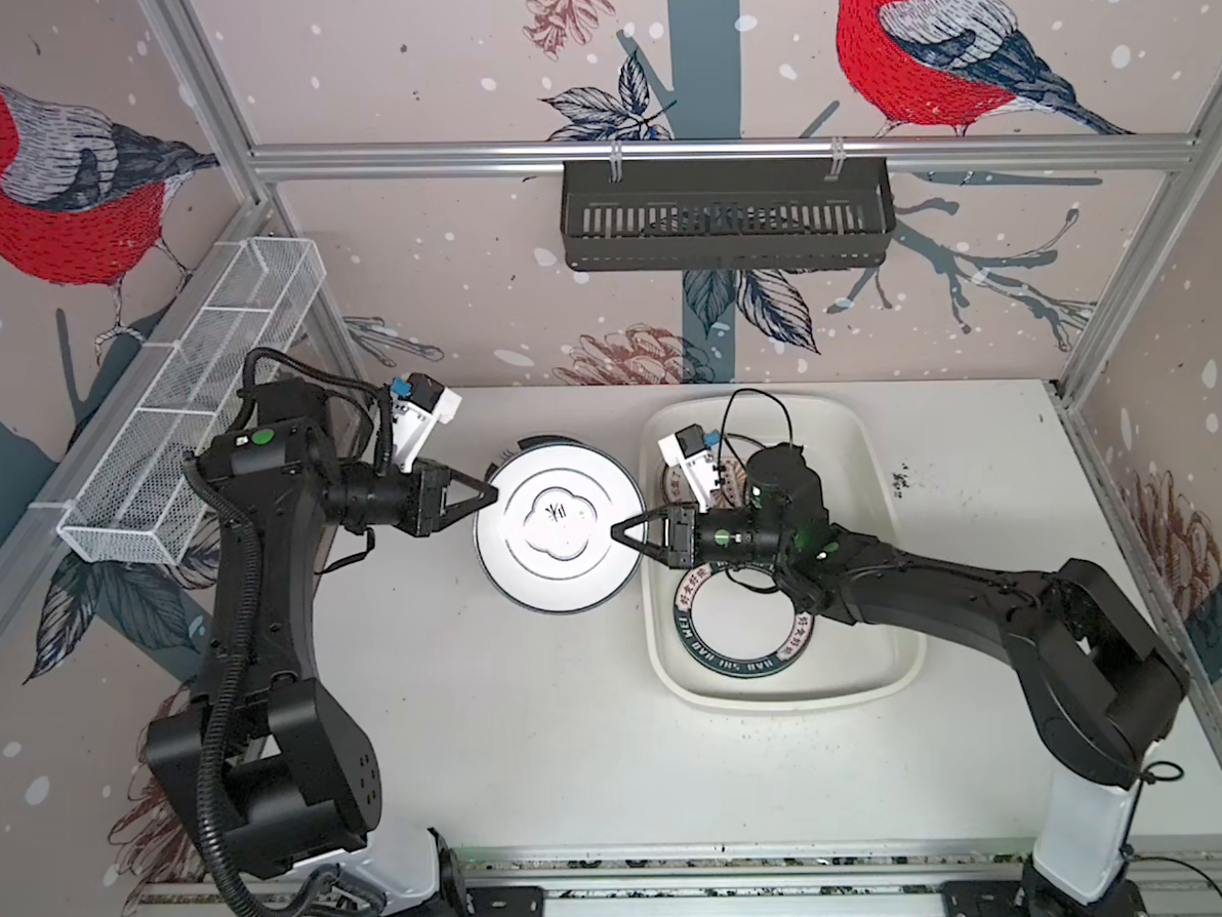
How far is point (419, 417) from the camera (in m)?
0.705
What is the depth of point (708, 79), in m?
0.909
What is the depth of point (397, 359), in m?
1.235
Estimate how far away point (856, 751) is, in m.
0.866
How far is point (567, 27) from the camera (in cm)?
86.5
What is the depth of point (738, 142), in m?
0.952
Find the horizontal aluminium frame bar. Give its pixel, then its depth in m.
(272, 158), 0.941 m
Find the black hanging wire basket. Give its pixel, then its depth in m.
(615, 220), 0.955 m
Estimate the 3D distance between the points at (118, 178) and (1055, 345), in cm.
128.1
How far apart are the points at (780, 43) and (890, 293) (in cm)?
41.7
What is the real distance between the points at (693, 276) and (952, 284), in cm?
39.5
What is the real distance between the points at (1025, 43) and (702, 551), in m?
0.706
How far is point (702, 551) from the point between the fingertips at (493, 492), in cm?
22.4
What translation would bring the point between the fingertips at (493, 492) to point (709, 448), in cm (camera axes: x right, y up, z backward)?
22.4, 4.6, -0.7
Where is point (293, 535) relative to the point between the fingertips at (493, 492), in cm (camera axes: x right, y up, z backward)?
-7.9, -1.8, 24.8
